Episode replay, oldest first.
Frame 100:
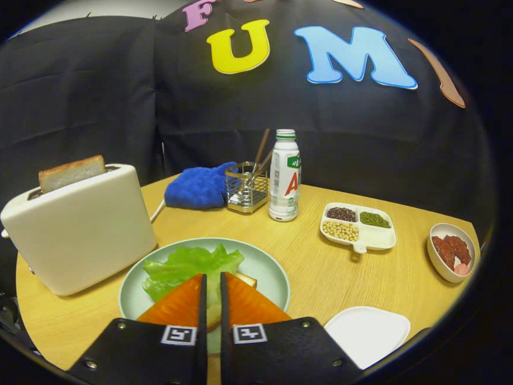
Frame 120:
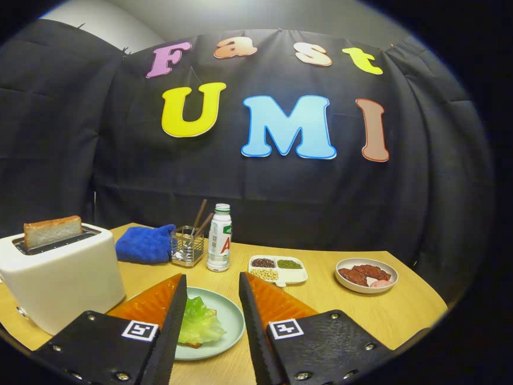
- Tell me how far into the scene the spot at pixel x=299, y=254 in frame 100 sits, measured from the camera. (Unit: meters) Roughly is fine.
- 0.29 metres
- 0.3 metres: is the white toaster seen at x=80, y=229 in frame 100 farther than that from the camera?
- no
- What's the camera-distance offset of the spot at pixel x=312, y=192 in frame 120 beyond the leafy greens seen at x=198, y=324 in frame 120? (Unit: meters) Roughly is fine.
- 0.48 metres
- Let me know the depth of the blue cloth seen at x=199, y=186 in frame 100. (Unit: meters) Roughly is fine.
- 0.46 metres
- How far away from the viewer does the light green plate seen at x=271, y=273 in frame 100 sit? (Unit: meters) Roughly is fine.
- 0.22 metres
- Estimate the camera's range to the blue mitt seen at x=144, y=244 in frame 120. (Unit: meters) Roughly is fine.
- 0.46 metres
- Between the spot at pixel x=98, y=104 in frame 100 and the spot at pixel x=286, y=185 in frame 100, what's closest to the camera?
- the spot at pixel x=286, y=185 in frame 100
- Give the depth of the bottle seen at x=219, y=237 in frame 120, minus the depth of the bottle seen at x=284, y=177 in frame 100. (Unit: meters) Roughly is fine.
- 0.10 metres
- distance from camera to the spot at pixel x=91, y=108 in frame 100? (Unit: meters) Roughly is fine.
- 0.61 metres
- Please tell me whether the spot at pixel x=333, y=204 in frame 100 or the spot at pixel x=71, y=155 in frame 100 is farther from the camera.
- the spot at pixel x=71, y=155 in frame 100
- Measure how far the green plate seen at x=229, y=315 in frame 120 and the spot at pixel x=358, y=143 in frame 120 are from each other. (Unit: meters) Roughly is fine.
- 0.76 metres
